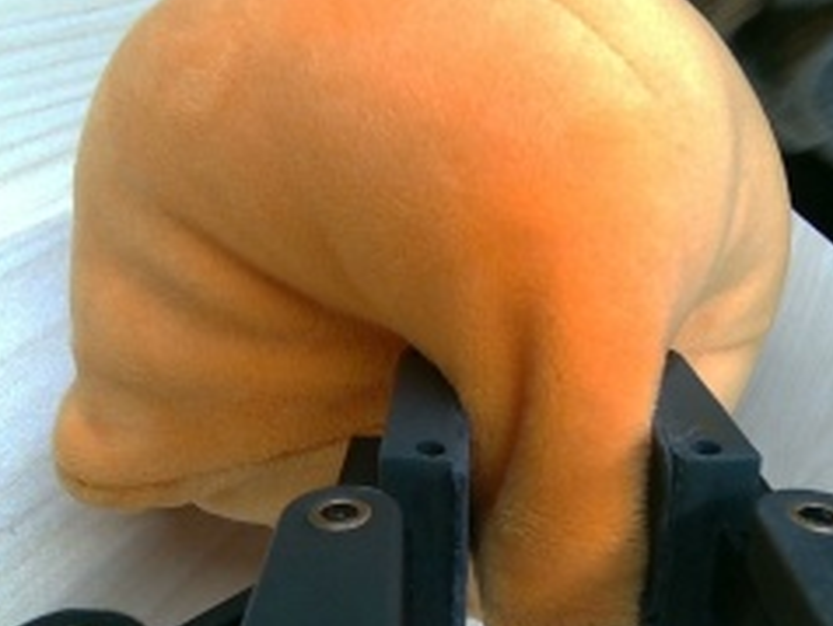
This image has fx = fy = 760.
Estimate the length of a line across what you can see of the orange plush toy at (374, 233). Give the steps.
Real span ≈ 10.6 cm
Endpoints: (84, 126), (747, 370)
Span in pixels = √((747 - 84)² + (370 - 126)²) = 706 px
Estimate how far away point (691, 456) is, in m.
0.07
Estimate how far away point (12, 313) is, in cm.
16.0
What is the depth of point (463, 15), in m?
0.08
